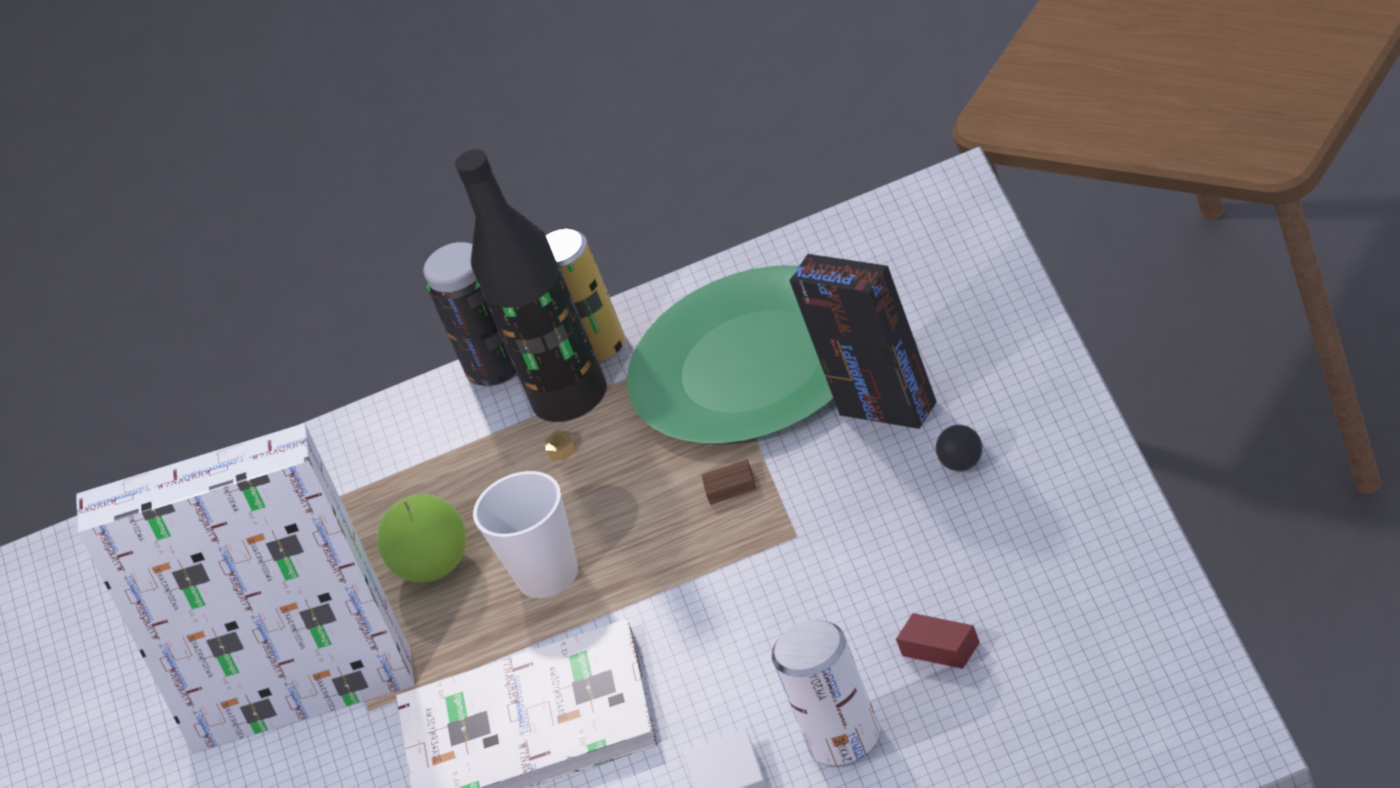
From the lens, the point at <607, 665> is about four hundred seventy-three centimetres away.
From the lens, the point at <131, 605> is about four hundred seventy-one centimetres away.
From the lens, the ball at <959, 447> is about four hundred seventy-eight centimetres away.
